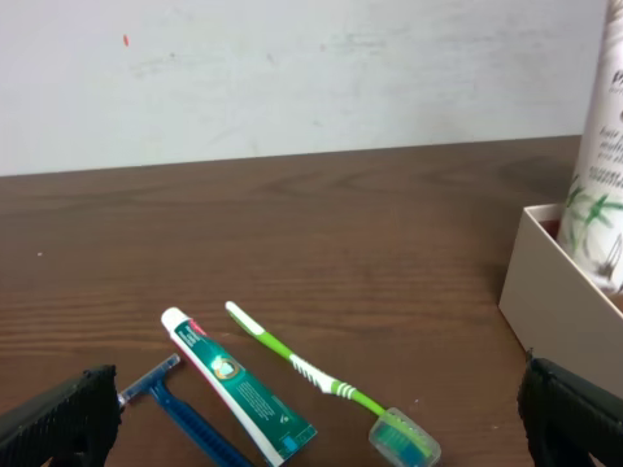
Q1. Q: distance between the point at (305, 311) and the point at (151, 286)? Report lengths in millimetres. A rough figure will do. Answer in a sentence.
A1. The distance of the point at (305, 311) from the point at (151, 286) is about 148 mm.

Q2. between the point at (151, 286) and the point at (121, 441) which is further from camera
Answer in a sentence.
A2. Ranking the point at (151, 286) and the point at (121, 441) by depth, the farther comes out as the point at (151, 286).

Q3. Is the point at (120, 70) more in the foreground than the point at (295, 432)?
A3. no

Q4. Which one is less deep in the scene, the point at (305, 311) or the point at (489, 31)? Answer in a sentence.
A4. Measured from the camera, the closer of the point at (305, 311) and the point at (489, 31) is the point at (305, 311).

